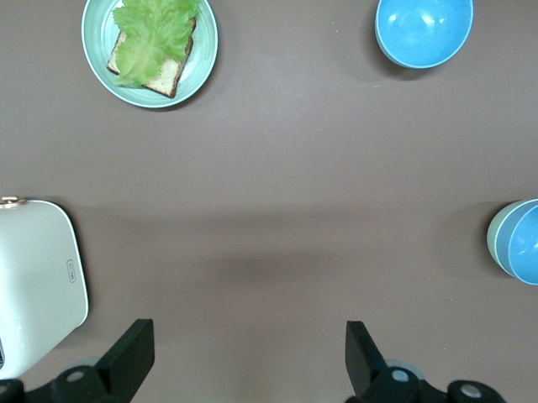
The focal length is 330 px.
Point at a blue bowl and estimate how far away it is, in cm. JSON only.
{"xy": [419, 33], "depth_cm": 48.6}
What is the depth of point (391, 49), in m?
0.478
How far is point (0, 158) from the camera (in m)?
0.530
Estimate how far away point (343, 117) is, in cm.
51.8
